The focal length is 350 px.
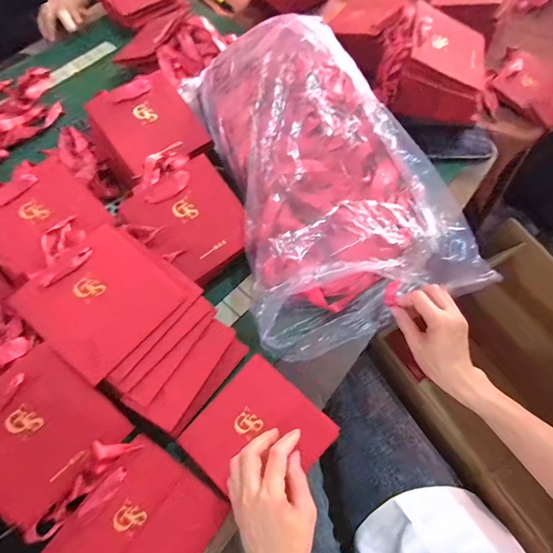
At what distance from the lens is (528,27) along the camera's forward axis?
2.526ft

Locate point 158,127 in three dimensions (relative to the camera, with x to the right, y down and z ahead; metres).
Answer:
(-0.188, -0.237, 0.581)

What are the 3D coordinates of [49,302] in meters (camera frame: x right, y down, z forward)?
(-0.254, 0.030, 0.410)

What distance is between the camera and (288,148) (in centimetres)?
48.3

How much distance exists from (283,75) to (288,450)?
485mm

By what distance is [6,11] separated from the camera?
0.951 metres

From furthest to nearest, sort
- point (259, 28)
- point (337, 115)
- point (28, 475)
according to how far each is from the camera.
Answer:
point (259, 28) > point (337, 115) > point (28, 475)

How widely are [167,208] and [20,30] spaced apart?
2.960 ft

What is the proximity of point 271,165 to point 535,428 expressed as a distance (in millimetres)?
448

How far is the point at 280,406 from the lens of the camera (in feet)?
1.433

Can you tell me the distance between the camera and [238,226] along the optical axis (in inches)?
20.20

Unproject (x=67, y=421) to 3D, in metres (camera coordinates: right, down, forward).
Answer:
(-0.231, 0.161, 0.400)

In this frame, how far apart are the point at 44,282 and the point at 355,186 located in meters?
0.408

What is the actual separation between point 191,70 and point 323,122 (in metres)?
0.327

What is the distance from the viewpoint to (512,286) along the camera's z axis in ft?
2.378

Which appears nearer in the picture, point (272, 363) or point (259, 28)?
point (272, 363)

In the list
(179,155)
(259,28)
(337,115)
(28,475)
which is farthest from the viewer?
(259,28)

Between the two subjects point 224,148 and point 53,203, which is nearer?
point 53,203

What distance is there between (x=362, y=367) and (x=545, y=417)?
1.862ft

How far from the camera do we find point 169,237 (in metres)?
0.494

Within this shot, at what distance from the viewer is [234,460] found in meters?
0.371

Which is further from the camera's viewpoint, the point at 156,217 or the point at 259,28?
the point at 259,28

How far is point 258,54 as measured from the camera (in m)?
0.554
